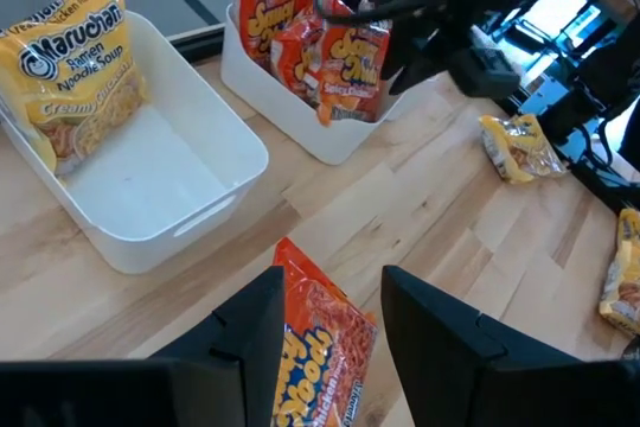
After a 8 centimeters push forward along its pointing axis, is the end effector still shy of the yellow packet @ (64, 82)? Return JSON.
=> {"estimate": true}
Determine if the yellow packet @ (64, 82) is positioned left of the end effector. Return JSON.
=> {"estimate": true}
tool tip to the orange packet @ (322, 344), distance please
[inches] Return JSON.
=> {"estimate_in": 7.4}
